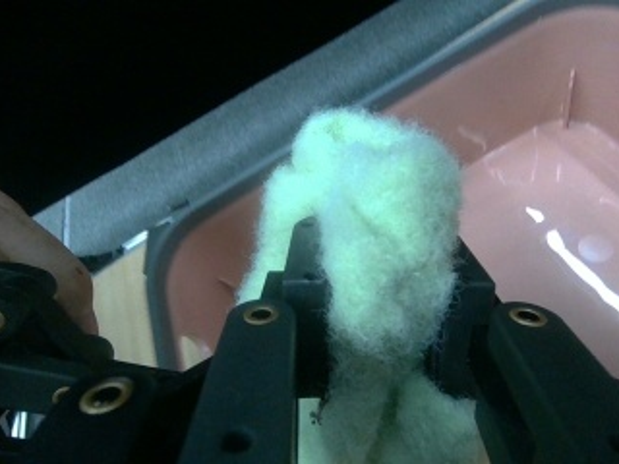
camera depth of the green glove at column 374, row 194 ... 8cm
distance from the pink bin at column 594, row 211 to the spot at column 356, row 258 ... 20cm
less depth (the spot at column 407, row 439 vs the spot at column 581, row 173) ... The spot at column 407, row 439
